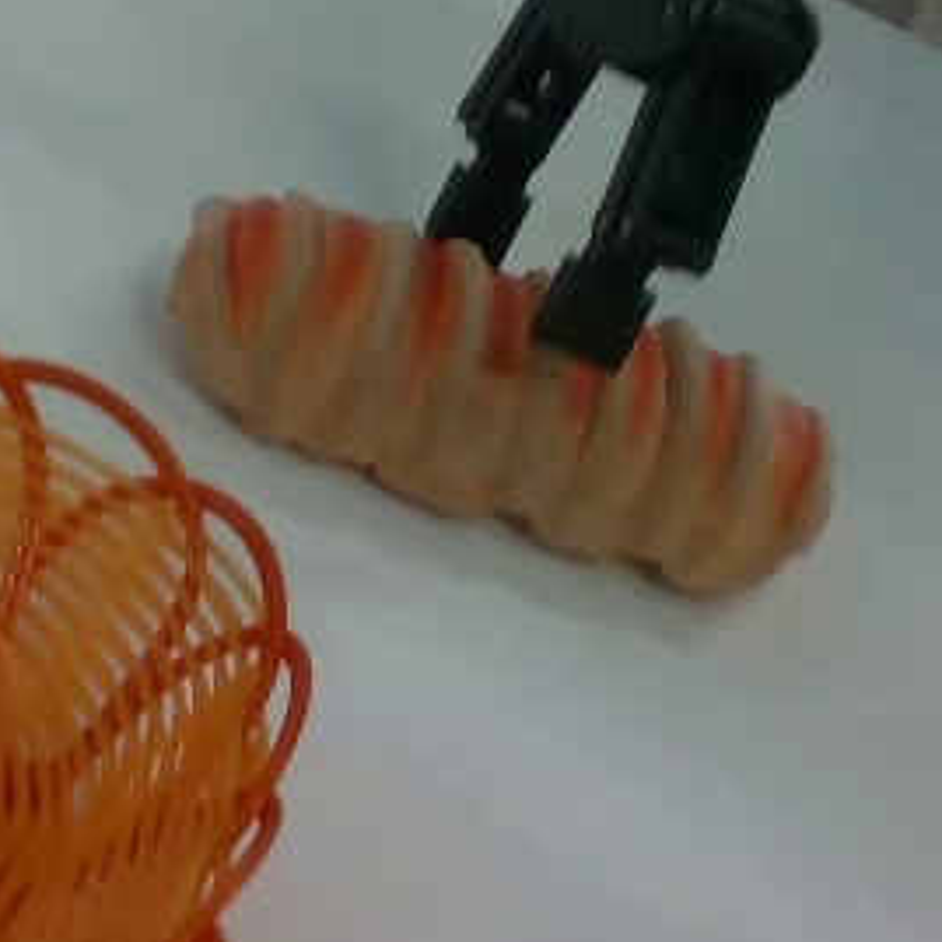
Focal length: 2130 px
> In the real world, how wide is the crust?
50 millimetres
> What would a ruler say the crust is, lengthwise?
132 millimetres
